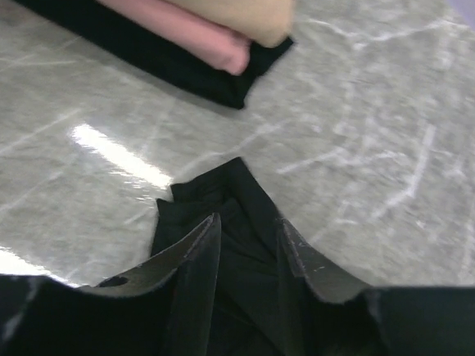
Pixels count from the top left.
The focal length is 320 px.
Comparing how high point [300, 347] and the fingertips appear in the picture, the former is lower.
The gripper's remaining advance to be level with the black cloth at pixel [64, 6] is 16.0 cm.
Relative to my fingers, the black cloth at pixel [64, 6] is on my left.
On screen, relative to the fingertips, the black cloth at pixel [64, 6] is higher.
